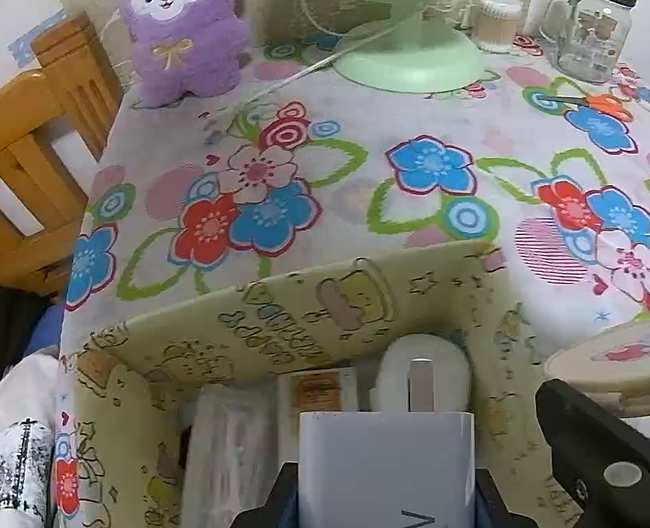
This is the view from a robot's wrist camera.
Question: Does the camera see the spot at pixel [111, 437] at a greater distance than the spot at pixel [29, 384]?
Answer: nope

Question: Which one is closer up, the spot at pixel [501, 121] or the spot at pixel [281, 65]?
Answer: Comparing the spot at pixel [501, 121] and the spot at pixel [281, 65], the smaller distance from the camera belongs to the spot at pixel [501, 121].

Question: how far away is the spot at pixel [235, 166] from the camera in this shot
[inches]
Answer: The spot at pixel [235, 166] lies at roughly 14.5 inches from the camera.

